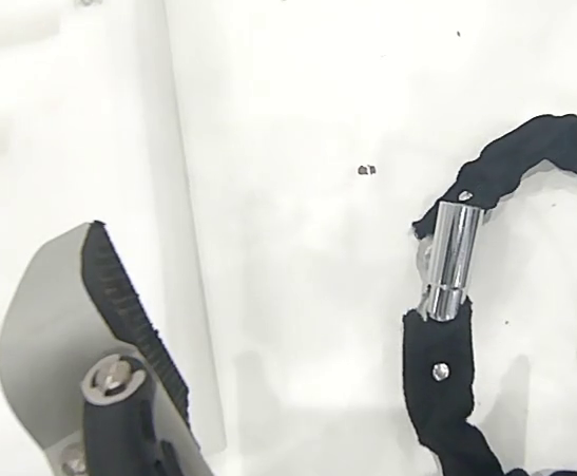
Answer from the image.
Query: Please compare the point at (363, 400) and the point at (226, 174) and say which is nearer to the camera.
Result: The point at (363, 400).
Query: Camera-to-point at (229, 74) range (meters)?
Result: Roughly 0.310 m.
Query: What's the distance to the point at (137, 87) from the camera position (meters)?
Result: Roughly 0.271 m.
Query: Depth to the point at (61, 220), please. Use meters.
Result: Roughly 0.255 m.
Query: Distance of the point at (507, 91) from the lens (meters)?
Result: Roughly 0.264 m.
Query: Let me know the depth of the point at (470, 32). Use meters.
Result: Roughly 0.285 m.
